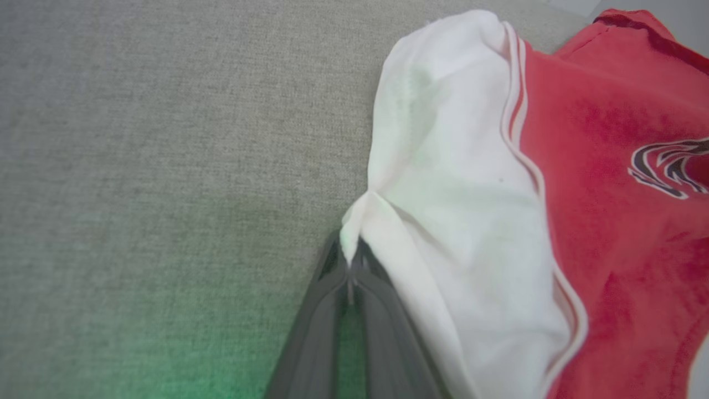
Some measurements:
Question: What's the 3D distance the point at (333, 70) to the point at (185, 203)?
[A] 0.04 meters [B] 0.09 meters [C] 0.03 meters [D] 0.06 meters
Answer: [B]

Question: Distance of the point at (90, 256) from camera < 0.2 meters?
[A] No [B] Yes
Answer: [B]

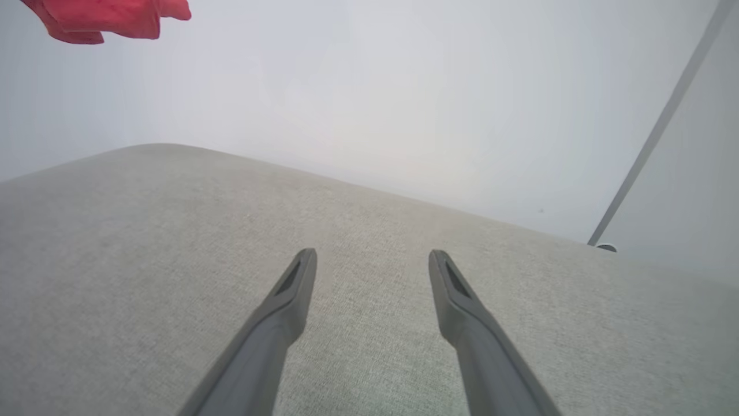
Question: What's the 3D distance the point at (564, 84) to the point at (555, 55)?
[A] 0.10 meters [B] 0.22 meters [C] 0.48 meters [D] 0.05 meters
Answer: [D]

Question: Distance of the point at (547, 200) from camera < 0.97 meters?
[A] No [B] Yes
Answer: [B]

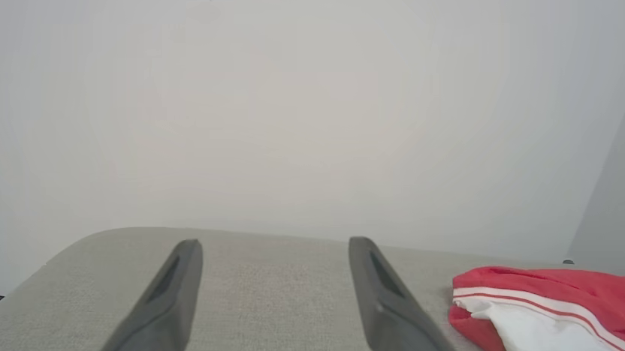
Question: What's the 3D distance the point at (298, 343) to the point at (103, 165)?
[A] 0.92 meters [B] 0.58 meters [C] 0.23 meters [D] 0.36 meters
Answer: [B]

Question: Distance of the point at (298, 343) from camera < 0.2 meters?
[A] Yes [B] No
Answer: [B]

